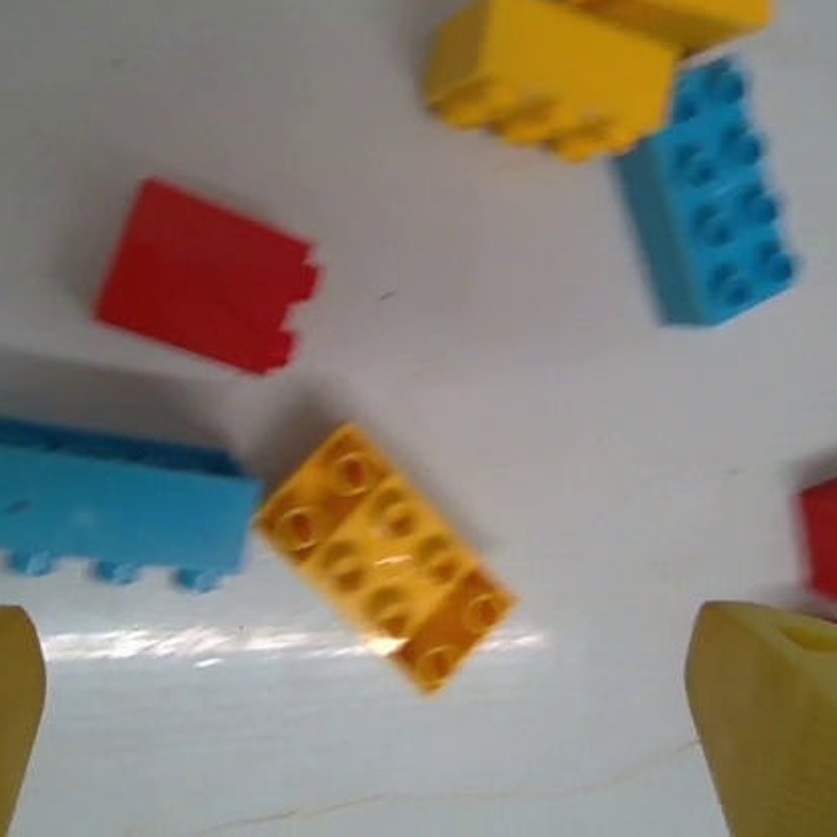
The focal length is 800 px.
Operator: Gripper-to-small blue lego located at 702,203 alignment offset, please. Tell me briefly.
Robot: Go 0.086 m right and 0.018 m up.
Operator: Homework: in the wrist camera image, how far above or below the gripper axis is the yellow lego located at 525,65? Tell me briefly.
Robot: 0.053 m up relative to the gripper axis.
Operator: How much approach distance remains between the fingertips and the small blue lego located at 702,203? Tell me briefly.
Robot: The small blue lego located at 702,203 is 0.128 m ahead.
Operator: The yellow lego located at 525,65: how far in front of the fingers, along the direction the hand points? Tell me briefly.
Robot: Around 0.110 m forward.
Operator: Does the end effector need a leftward or rightward shift to align with the yellow lego located at 525,65? Tell me briefly.
Robot: Right, judging by the image.
